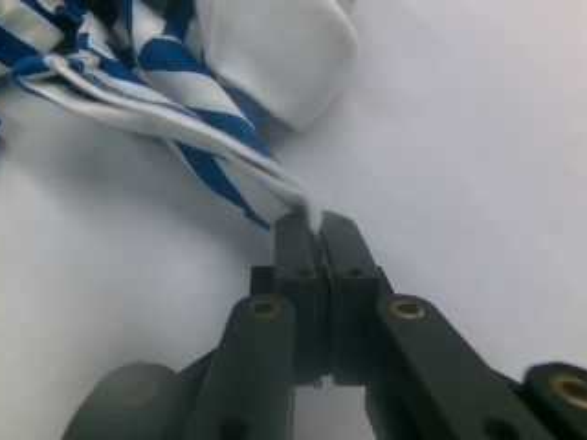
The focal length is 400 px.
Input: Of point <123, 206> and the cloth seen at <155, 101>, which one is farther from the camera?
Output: point <123, 206>
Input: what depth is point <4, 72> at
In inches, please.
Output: 4.0
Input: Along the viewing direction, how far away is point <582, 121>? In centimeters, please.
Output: 18.5
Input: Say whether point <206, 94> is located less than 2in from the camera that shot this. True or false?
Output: false
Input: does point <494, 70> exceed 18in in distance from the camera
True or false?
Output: false
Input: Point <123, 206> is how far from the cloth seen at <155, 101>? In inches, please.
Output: 1.4
